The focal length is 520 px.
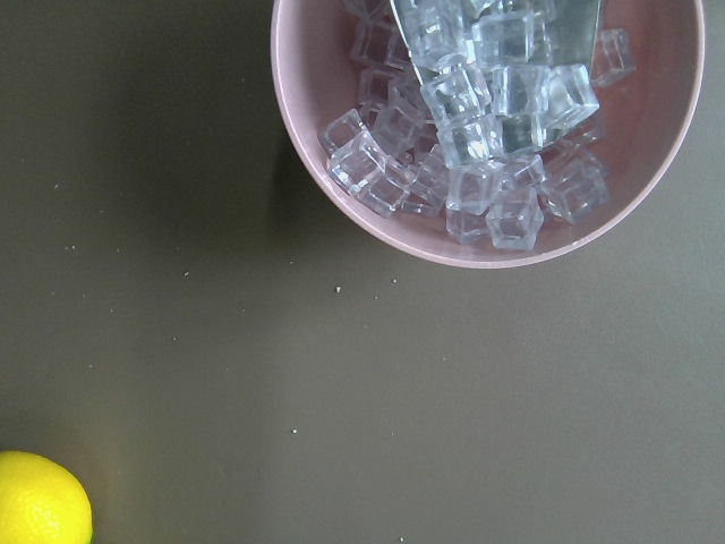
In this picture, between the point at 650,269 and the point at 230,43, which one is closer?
the point at 230,43

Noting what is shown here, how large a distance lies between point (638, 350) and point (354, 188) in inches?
9.08

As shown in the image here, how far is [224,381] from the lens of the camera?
1.140ft

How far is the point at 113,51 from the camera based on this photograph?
0.33 metres

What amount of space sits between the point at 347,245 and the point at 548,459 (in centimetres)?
20.2

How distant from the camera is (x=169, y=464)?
352mm

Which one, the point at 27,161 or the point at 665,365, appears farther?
the point at 665,365

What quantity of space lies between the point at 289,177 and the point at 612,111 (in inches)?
7.65

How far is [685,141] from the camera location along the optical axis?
0.34m

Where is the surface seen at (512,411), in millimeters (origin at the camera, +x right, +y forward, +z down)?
(101, 355, 96)

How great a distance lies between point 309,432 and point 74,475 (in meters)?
0.16

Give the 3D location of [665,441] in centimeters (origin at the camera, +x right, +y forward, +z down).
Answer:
(20.8, 36.0, 11.8)

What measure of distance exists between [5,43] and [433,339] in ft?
1.08

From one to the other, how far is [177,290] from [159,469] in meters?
0.12

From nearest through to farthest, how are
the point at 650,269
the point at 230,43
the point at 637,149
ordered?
the point at 637,149 → the point at 230,43 → the point at 650,269

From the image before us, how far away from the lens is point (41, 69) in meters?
0.33

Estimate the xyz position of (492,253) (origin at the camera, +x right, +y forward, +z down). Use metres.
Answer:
(0.064, 0.263, -0.009)

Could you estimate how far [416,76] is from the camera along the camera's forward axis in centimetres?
27.2

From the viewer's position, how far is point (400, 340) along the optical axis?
1.143 ft

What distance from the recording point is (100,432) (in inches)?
13.71

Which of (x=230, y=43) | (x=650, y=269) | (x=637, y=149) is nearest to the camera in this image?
(x=637, y=149)

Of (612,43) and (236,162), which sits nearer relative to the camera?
(612,43)

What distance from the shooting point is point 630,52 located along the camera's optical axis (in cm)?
27.8
